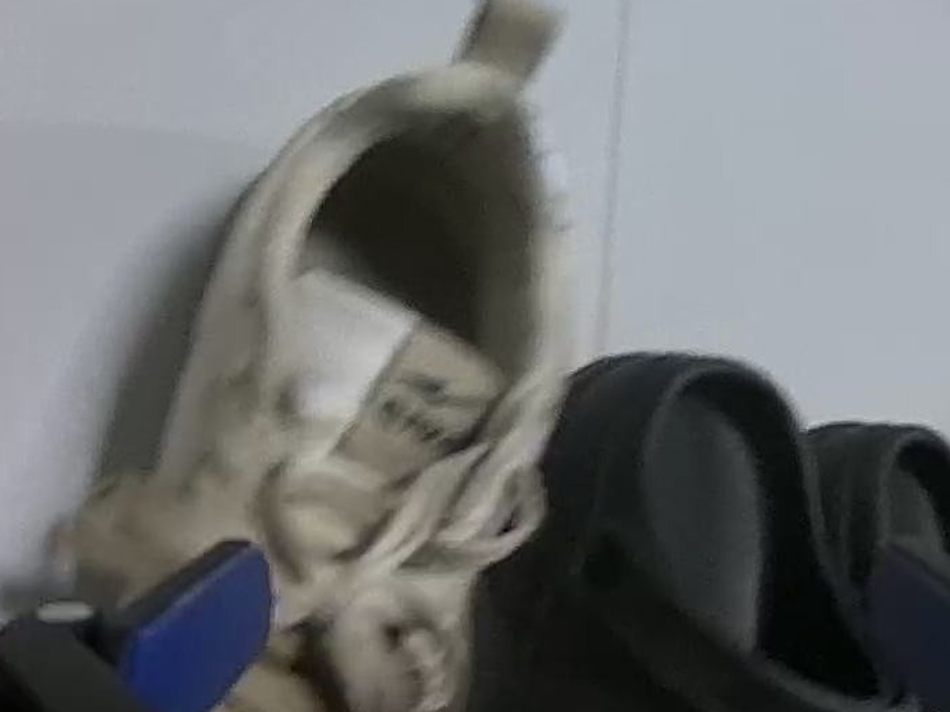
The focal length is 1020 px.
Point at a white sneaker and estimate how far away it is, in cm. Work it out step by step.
Position in the image: (367, 400)
Edges: (194, 338), (537, 461)
Span in pixels = sqrt((537 - 194)^2 + (461 - 338)^2) = 364 px
Actual span: about 8.0 cm
Depth = focal length * actual span / span in pixels = 1020 * 8.0 / 364 = 22.4 cm
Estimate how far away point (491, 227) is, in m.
0.246
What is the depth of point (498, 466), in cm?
21.8
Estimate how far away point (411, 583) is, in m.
0.200
